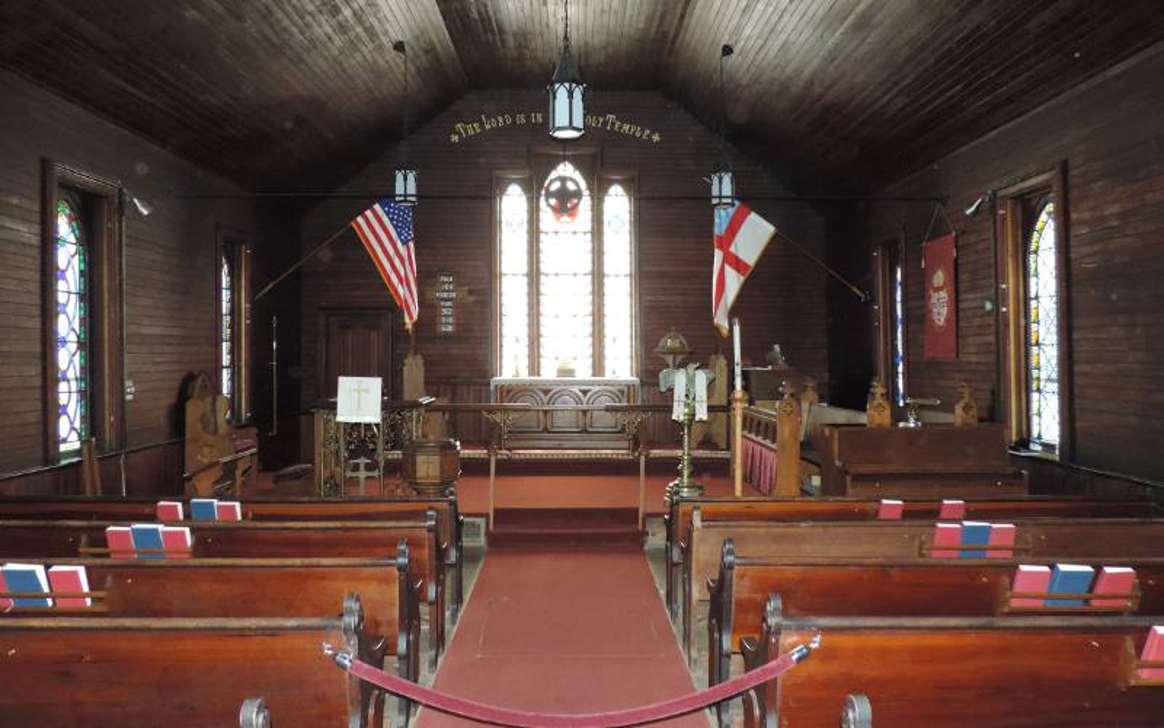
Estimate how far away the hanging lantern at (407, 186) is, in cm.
877.3
